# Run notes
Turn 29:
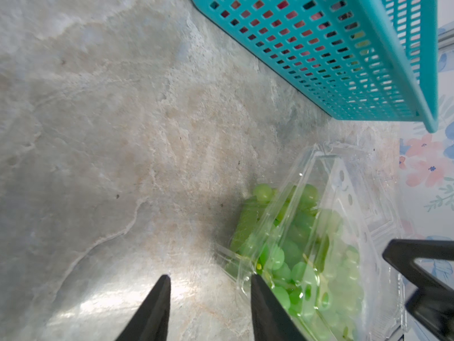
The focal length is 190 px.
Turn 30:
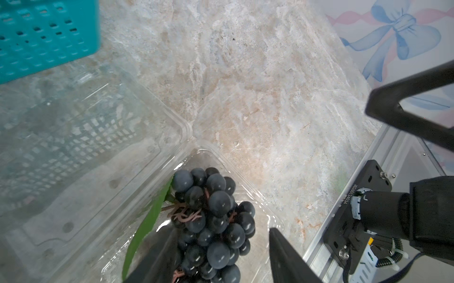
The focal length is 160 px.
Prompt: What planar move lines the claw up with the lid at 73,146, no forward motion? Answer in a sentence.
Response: The offset is 15.6 cm left and 1.1 cm up.

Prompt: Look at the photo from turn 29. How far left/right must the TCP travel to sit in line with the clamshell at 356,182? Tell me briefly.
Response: Should be 26.8 cm right.

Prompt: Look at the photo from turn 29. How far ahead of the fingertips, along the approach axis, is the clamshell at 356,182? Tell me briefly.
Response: About 24.5 cm, forward only.

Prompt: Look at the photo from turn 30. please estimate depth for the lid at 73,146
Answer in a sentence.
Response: I'd say 16.5 cm.

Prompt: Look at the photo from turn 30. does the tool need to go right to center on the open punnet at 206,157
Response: No

